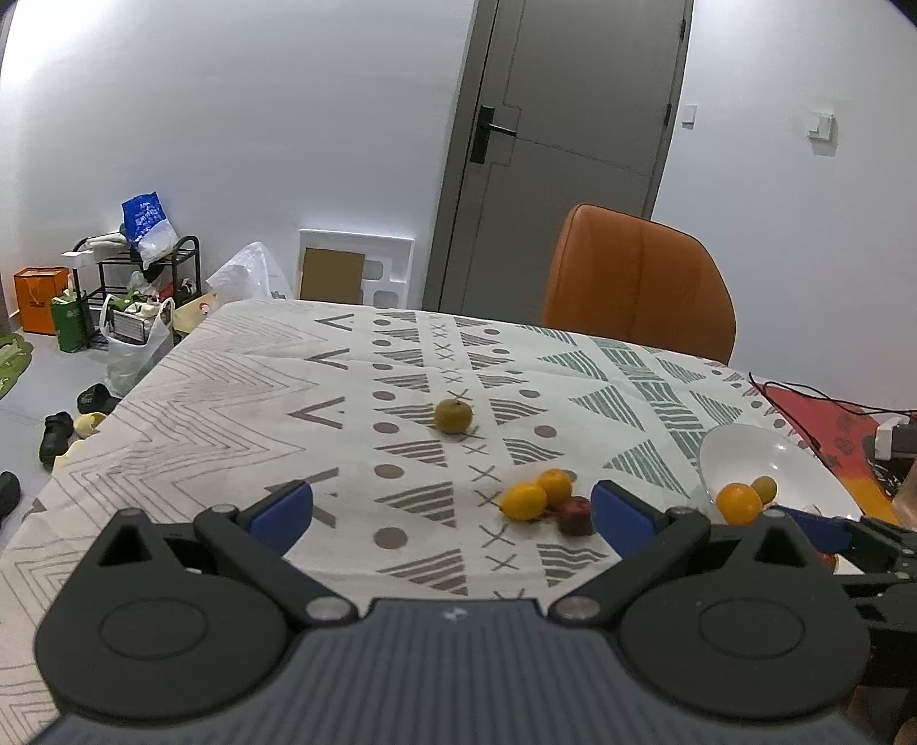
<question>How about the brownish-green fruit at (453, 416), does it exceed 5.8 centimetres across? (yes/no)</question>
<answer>no</answer>
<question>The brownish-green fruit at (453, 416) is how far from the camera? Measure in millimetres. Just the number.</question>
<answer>306</answer>
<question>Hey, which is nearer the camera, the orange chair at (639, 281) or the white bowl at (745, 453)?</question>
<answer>white bowl</answer>
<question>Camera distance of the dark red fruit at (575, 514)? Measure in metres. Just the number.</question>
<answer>0.242</answer>
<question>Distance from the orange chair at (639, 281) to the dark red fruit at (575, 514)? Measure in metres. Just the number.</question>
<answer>0.677</answer>
